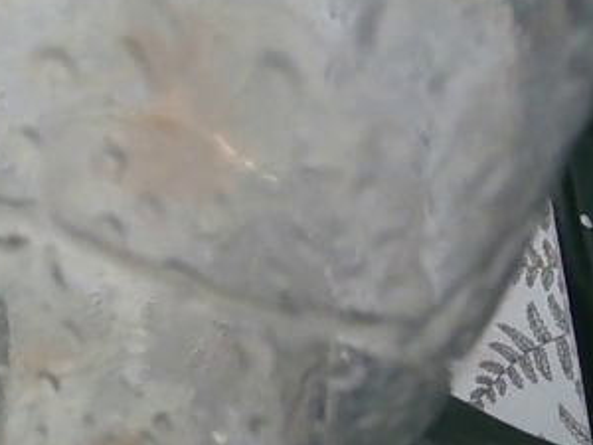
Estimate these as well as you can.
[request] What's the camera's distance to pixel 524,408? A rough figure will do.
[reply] Approx. 8 inches
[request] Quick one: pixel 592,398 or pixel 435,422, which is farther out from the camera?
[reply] Pixel 592,398
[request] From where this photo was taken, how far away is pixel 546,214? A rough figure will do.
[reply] Approx. 9 inches
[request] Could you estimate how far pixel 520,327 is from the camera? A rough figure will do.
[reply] Approx. 9 inches
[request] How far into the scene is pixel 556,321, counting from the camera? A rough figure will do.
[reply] Approx. 9 inches
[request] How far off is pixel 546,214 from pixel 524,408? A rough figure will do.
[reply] Approx. 2 inches
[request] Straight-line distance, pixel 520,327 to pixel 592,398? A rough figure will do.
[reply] Approx. 1 inch
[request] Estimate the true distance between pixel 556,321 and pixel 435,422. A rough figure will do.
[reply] Approx. 6 inches
